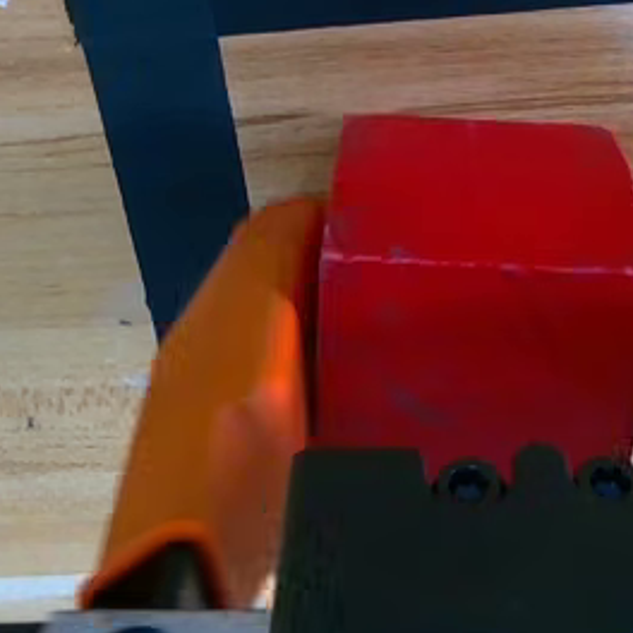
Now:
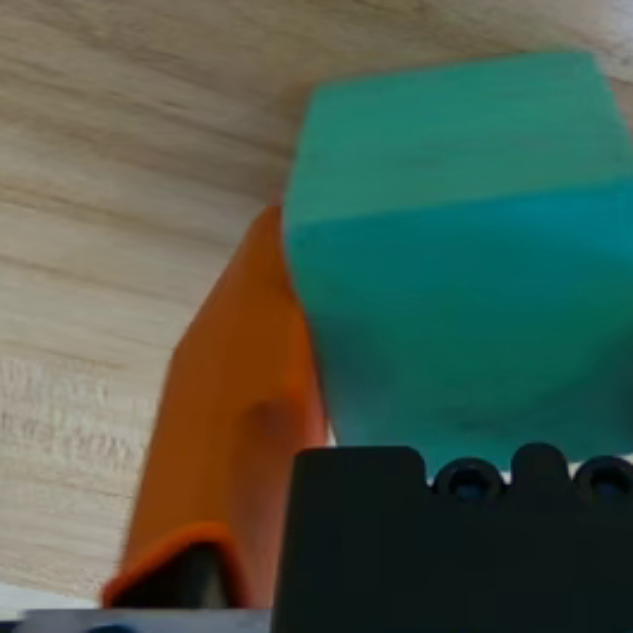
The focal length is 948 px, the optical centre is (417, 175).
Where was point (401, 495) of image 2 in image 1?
on the gripper
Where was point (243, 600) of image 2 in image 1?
on the gripper
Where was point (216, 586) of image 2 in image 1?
on the gripper
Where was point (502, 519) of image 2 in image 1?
on the gripper
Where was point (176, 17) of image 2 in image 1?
out of view
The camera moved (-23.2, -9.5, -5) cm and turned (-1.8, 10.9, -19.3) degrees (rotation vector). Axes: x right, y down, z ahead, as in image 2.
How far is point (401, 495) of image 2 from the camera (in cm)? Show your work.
Same point in image 1: it moves with the camera, so can't triangulate
Depth by eye ≈ 7.7 cm
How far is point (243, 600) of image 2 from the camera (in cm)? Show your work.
Same point in image 1: it moves with the camera, so can't triangulate
Depth by eye ≈ 8.6 cm
